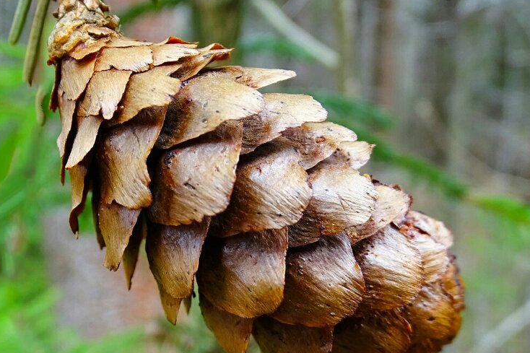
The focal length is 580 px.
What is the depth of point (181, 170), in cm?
9.5
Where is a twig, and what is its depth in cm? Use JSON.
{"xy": [293, 29], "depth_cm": 30.3}
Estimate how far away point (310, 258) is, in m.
0.097
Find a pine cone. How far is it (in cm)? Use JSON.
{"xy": [253, 211], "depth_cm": 9.5}
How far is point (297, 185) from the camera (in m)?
0.095
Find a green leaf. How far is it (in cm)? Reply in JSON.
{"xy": [37, 29], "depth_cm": 10.6}
